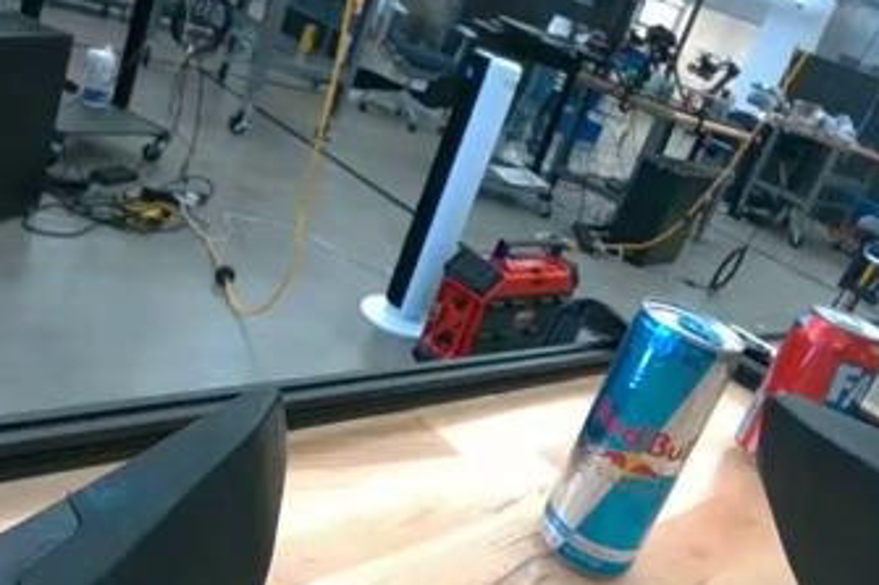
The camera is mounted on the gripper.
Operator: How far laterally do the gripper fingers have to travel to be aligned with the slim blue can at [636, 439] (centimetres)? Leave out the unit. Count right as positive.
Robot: 7.6
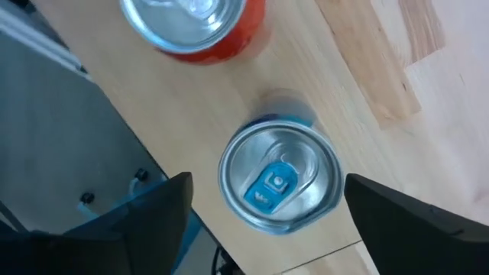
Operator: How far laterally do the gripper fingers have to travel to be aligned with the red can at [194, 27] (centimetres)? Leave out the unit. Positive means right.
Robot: -3.1
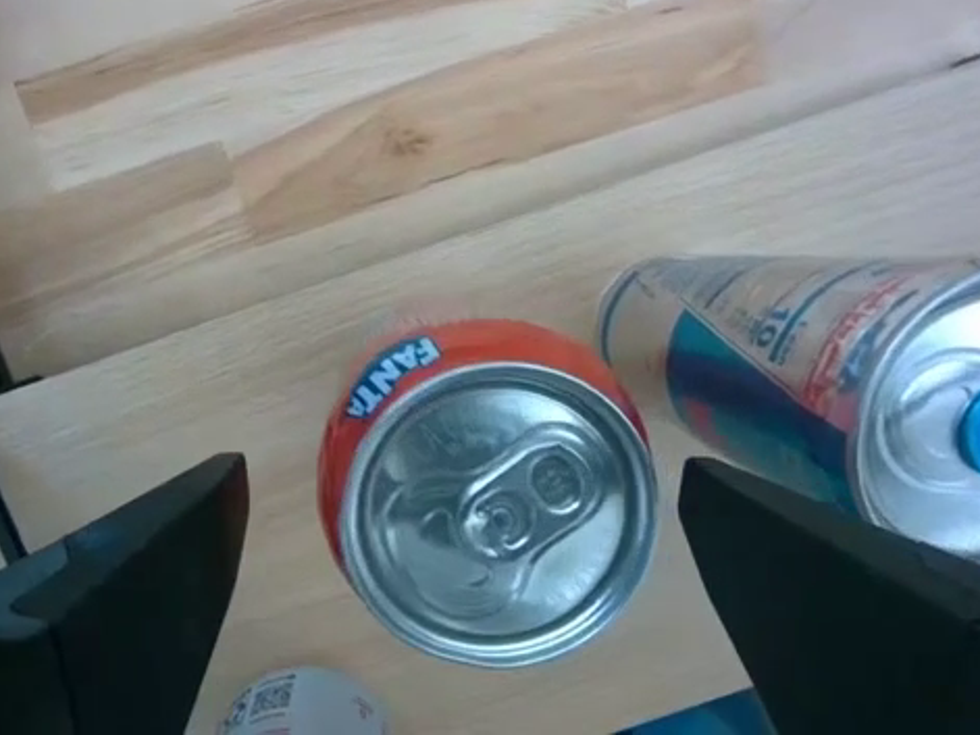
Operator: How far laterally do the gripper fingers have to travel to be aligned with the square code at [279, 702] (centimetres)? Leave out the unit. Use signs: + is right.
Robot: -5.3
